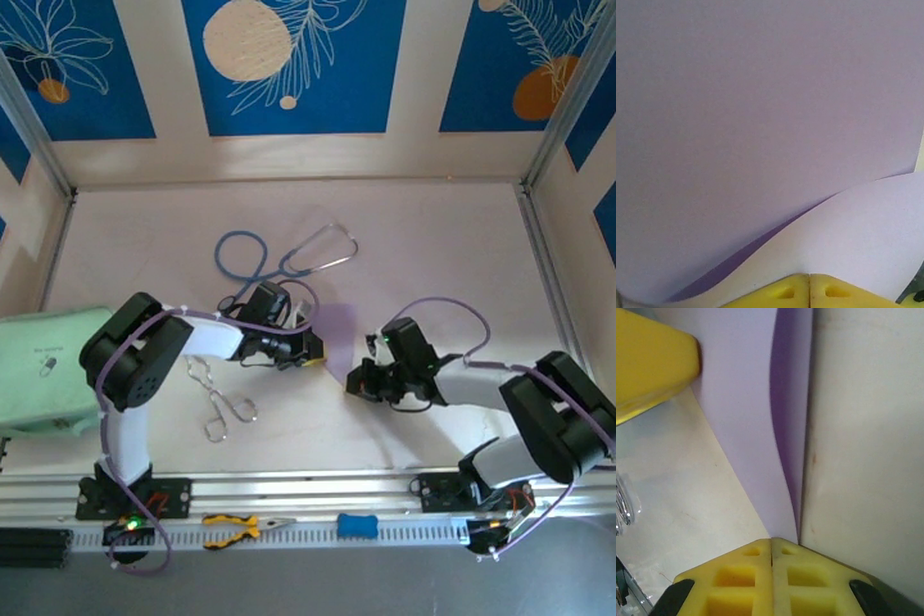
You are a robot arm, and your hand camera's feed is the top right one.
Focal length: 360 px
**the sheet near (747, 96) vs the spot at pixel (877, 253), which is further away
a: the spot at pixel (877, 253) b: the sheet near (747, 96)**
a

**the spot at pixel (806, 121) vs the spot at pixel (679, 81), which is further away
a: the spot at pixel (679, 81) b: the spot at pixel (806, 121)**
b

**the spot at pixel (645, 36) vs the spot at pixel (763, 145), which is further away
a: the spot at pixel (645, 36) b: the spot at pixel (763, 145)**
b

**Work out how far the spot at pixel (748, 110) is from the camera's viewpoint.
a: 66 mm b: 38 mm**
a

**What's the distance to the spot at pixel (821, 61) from the camera position?
a: 78 mm b: 38 mm**
a

